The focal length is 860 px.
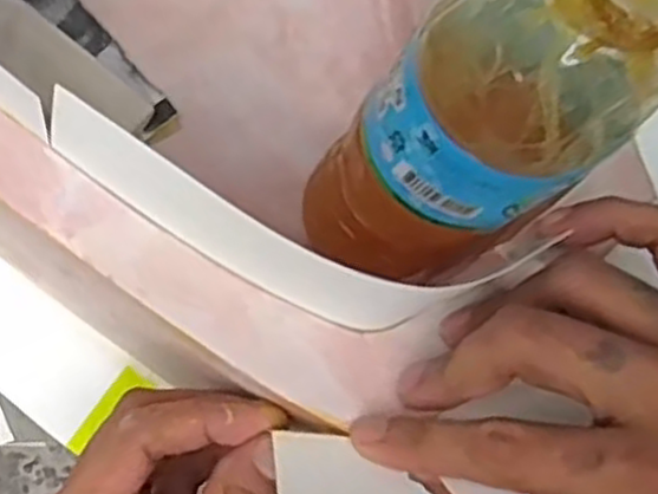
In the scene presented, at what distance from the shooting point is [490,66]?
21.3 centimetres

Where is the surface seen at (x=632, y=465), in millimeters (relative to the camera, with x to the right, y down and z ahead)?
(69, 51, 236)

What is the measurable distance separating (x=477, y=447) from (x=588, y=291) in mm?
52

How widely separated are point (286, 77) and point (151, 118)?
6.8 cm

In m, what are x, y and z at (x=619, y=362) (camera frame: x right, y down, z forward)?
(0.069, 0.028, 0.243)

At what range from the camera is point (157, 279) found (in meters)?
0.277

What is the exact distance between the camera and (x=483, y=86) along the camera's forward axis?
0.215 meters

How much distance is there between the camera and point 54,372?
1.258 ft

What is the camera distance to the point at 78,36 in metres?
0.367

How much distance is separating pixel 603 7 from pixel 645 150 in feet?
0.536

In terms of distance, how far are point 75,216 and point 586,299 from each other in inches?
6.03

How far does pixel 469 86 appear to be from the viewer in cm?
22.0

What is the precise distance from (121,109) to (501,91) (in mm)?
196

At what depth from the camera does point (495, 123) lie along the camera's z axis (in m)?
0.220

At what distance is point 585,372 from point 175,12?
240 mm

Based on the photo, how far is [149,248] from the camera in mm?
280

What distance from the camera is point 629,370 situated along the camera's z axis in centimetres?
24.3

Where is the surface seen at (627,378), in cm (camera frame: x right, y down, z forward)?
(7.1, 3.2, 24.2)
